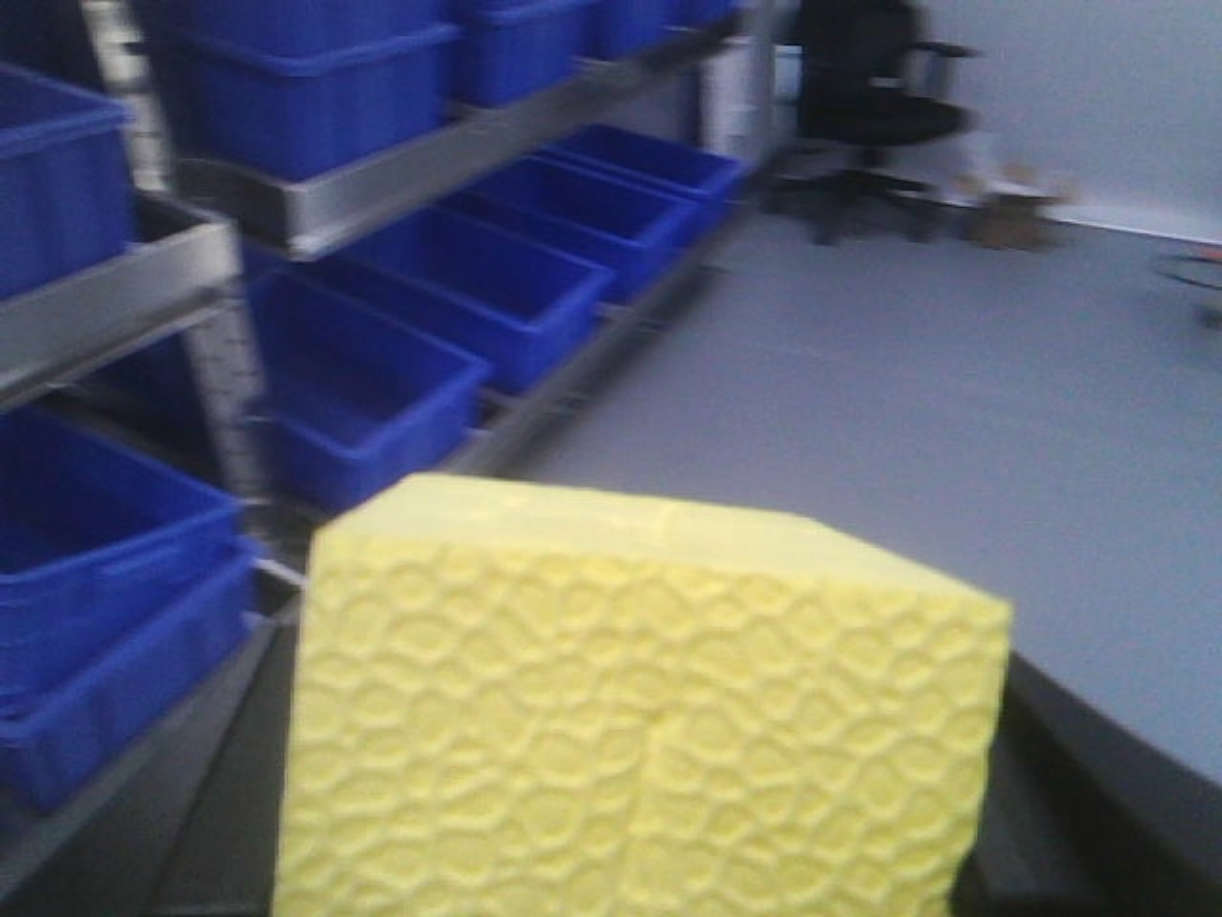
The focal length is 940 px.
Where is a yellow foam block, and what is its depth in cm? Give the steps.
Position in the image: (631, 726)
Endpoints: (294, 689), (988, 753)
Apparent size = √((988 − 294)² + (753 − 689)²) = 697 px
Physical size ≈ 6.2 cm
Distance = focal length × physical size ÷ apparent size = 940 × 6.2 ÷ 697 = 8.4 cm
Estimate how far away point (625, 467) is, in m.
2.085
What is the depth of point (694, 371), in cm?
249.0
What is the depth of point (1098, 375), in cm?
242.4
